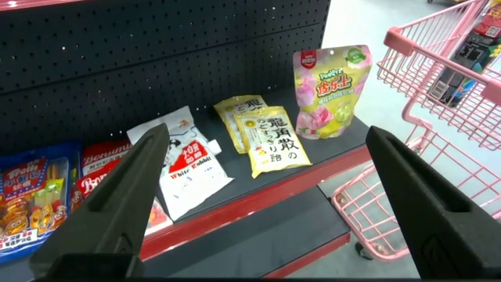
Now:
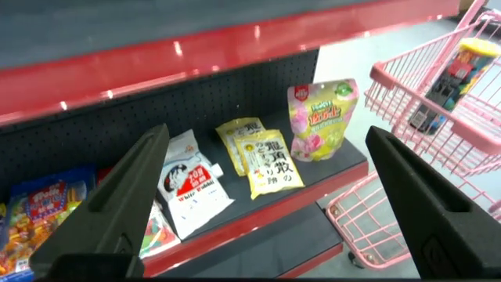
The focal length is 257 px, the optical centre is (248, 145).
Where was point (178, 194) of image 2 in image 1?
[170, 171]
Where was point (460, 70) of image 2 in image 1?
[492, 28]
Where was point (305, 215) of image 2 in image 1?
[309, 204]
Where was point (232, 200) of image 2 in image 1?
[230, 179]
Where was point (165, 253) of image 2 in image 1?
[156, 235]
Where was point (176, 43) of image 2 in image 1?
out of view
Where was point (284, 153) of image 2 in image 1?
[288, 130]
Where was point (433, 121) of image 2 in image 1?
[456, 91]
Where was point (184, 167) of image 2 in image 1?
[178, 142]
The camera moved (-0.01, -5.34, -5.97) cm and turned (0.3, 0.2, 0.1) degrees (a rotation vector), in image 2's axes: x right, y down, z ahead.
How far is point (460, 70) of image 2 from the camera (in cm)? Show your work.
In image 1: (492, 28)
Lens distortion: small
Corrected for the turn = (492, 28) rotated by (-0.3, -0.2, -0.1) degrees = (490, 30)
Disparity in y = 30 - 70 = -40 px
Pixels from centre = 30 - 145 = -115 px
Depth = (focal length × move down - pixels from centre × move ahead) / disparity = (257 × (-5.34) - (-115) × (-5.97)) / (-40) = (-1372.38 - 686.55) / (-40) = -2058.93 / (-40) = 51.5 cm
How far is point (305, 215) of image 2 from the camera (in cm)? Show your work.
In image 1: (309, 204)
Lens distortion: small
Corrected for the turn = (309, 204) rotated by (-0.3, -0.2, -0.1) degrees = (308, 205)
Disparity in y = 205 - 215 = -10 px
Pixels from centre = 205 - 145 = 60 px
Depth = (focal length × move down - pixels from centre × move ahead) / disparity = (257 × (-5.34) - 60 × (-5.97)) / (-10) = (-1372.38 - (-358.2)) / (-10) = -1014.18 / (-10) = 101.4 cm
